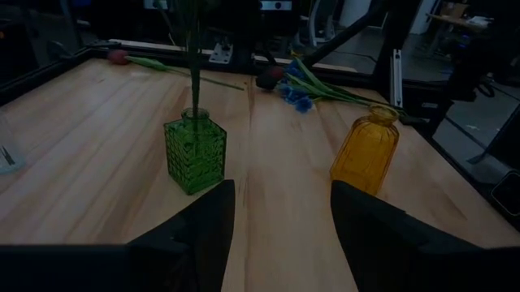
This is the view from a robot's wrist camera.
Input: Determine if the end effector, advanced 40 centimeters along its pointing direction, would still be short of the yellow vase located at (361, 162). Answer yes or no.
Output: no
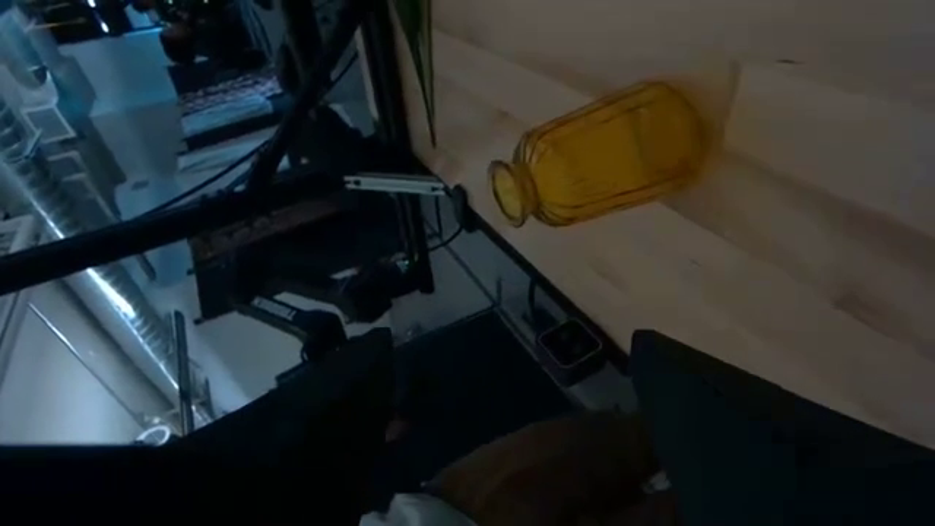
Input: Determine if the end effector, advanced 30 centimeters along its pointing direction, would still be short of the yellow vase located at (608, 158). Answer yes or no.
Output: no
